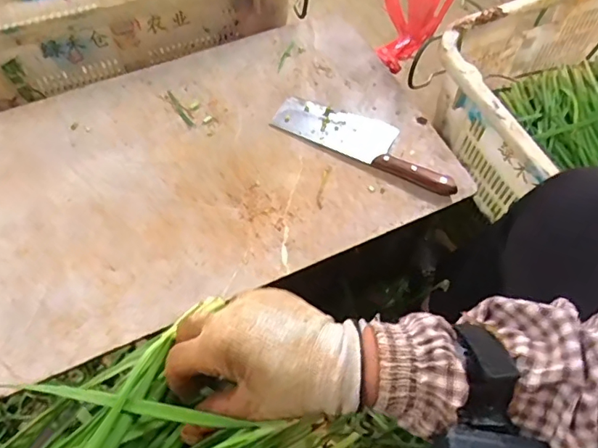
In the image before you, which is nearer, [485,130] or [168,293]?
[168,293]

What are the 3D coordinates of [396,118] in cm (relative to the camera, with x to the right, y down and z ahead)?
(14.9, -16.1, 74.9)

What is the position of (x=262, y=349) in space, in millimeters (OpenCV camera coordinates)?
(-22, 76, 299)

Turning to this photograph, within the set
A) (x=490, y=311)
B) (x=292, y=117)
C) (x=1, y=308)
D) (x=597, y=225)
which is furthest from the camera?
(x=292, y=117)

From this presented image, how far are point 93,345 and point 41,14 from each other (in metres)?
0.504

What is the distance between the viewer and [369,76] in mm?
790

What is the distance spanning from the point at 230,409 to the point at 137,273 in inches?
13.57

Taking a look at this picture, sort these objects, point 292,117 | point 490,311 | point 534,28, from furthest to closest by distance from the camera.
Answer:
point 534,28 → point 292,117 → point 490,311

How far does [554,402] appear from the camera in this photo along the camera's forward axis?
29.8cm

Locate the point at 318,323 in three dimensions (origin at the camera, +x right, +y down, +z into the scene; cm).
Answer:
(1.3, 6.5, 32.2)

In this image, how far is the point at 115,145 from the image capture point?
0.707 meters

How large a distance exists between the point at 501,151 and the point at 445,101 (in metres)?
0.145

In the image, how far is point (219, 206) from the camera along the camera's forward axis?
0.663 meters

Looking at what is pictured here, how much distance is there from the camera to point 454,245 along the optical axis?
0.979 m

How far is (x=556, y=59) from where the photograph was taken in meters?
0.979

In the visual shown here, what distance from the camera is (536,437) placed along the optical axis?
1.004ft

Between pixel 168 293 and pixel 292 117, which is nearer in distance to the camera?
pixel 168 293

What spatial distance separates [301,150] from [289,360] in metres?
0.455

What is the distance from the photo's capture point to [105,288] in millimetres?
605

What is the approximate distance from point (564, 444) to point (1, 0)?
2.753ft

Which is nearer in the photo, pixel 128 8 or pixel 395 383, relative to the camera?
pixel 395 383

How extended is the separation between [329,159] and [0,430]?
0.673 metres

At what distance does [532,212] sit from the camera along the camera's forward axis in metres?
0.552
